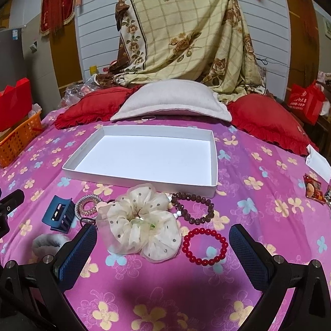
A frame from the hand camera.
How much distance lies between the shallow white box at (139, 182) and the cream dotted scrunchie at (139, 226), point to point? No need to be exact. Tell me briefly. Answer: Around 10 centimeters.
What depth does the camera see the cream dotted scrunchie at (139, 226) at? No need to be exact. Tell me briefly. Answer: Depth: 20 centimeters.
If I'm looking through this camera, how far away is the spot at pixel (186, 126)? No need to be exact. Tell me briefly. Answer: The spot at pixel (186, 126) sits about 50 centimeters away.
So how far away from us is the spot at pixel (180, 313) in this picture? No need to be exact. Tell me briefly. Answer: Close to 13 centimeters.
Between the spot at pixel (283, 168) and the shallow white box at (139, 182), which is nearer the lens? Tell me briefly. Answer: The shallow white box at (139, 182) sits closer.
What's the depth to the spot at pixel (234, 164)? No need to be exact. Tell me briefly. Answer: Its depth is about 35 centimeters.
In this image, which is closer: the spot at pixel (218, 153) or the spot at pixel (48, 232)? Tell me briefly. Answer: Should be the spot at pixel (48, 232).
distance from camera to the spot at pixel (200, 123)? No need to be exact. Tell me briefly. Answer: Close to 52 centimeters.
